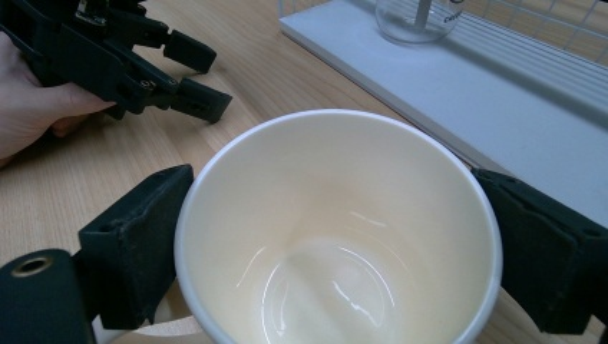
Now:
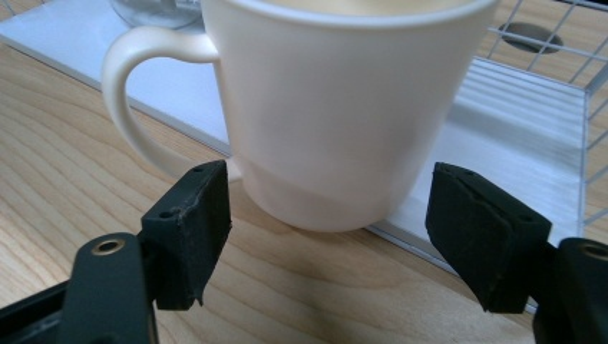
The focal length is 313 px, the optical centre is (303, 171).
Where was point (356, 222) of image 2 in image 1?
hidden
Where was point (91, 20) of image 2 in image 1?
[350, 25]
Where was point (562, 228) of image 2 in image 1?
out of view
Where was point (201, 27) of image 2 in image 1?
[442, 46]
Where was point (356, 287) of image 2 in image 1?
hidden
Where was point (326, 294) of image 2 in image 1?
hidden
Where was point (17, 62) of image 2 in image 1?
[291, 47]
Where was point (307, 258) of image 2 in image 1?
hidden
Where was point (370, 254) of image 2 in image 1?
hidden
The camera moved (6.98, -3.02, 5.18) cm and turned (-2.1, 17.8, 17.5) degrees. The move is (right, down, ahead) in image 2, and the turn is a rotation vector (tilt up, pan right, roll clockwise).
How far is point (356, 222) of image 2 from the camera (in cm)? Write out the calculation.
Same point in image 1: hidden, so can't triangulate
Estimated depth: about 11.4 cm
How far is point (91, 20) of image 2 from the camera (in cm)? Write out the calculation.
Same point in image 1: (350, 25)
Lens distortion: small
With the camera's turn undone = (350, 25) rotated by (2.1, -17.8, -17.5) degrees = (203, 15)
Disparity in x = 203 - 91 = 112 px
Pixels from centre = 203 - 303 = -100 px
Depth = (focal length * move right - pixels from centre * move ahead) / disparity = (313 * 6.98 - (-100) * 5.18) / 112 = (2184.74 - (-518)) / 112 = 2702.74 / 112 = 24.1 cm
